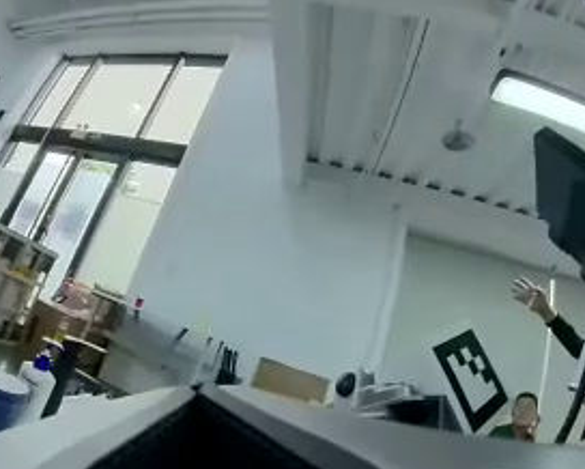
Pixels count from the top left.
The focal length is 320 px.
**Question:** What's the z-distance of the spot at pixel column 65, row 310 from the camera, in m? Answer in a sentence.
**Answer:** The estimated depth of the spot at pixel column 65, row 310 from the camera is 2.117 meters.

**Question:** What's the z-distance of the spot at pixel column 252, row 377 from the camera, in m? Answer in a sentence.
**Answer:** The estimated depth of the spot at pixel column 252, row 377 from the camera is 2.662 meters.

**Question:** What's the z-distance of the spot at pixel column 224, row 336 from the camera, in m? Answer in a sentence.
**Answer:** The estimated depth of the spot at pixel column 224, row 336 from the camera is 2.790 meters.

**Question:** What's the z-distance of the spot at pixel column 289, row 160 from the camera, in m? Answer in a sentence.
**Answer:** The estimated depth of the spot at pixel column 289, row 160 from the camera is 2.941 meters.

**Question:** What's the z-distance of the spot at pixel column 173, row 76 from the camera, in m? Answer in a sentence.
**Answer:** The estimated depth of the spot at pixel column 173, row 76 from the camera is 4.298 meters.

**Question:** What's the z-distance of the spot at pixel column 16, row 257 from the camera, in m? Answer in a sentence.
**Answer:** The estimated depth of the spot at pixel column 16, row 257 from the camera is 1.888 meters.

